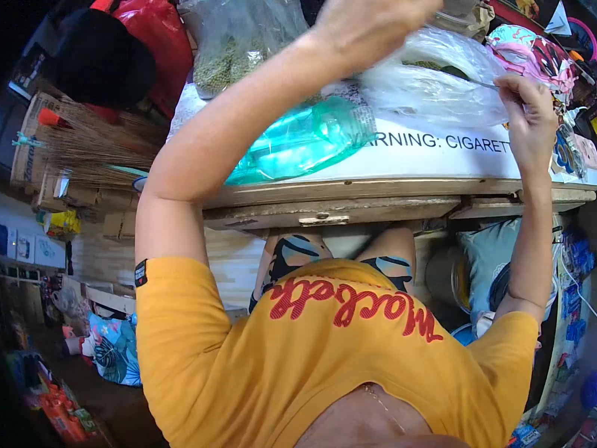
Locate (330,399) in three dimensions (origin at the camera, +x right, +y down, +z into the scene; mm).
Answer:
(20, 138, 141)

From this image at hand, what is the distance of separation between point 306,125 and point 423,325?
29.4 centimetres

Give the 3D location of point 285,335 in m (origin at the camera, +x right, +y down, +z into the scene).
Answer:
(-0.015, 0.107, 0.202)

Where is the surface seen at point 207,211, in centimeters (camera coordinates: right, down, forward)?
(-16.1, -2.1, 38.2)

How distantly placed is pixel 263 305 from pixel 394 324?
154mm

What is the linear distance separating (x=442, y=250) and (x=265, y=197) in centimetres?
93.2

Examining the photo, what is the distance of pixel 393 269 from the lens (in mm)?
551

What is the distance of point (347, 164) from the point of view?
0.267 metres

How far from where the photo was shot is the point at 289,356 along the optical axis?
0.175m

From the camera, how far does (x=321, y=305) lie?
240mm

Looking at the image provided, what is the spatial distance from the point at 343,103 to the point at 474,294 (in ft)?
1.923

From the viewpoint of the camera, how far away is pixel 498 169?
22.8 cm

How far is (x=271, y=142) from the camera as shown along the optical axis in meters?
0.271

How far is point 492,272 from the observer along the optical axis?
1.423 ft

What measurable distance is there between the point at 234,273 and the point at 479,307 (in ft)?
3.310

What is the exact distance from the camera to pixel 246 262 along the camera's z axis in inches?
41.61

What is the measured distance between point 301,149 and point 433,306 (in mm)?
984

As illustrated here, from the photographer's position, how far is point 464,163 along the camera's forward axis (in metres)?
0.241
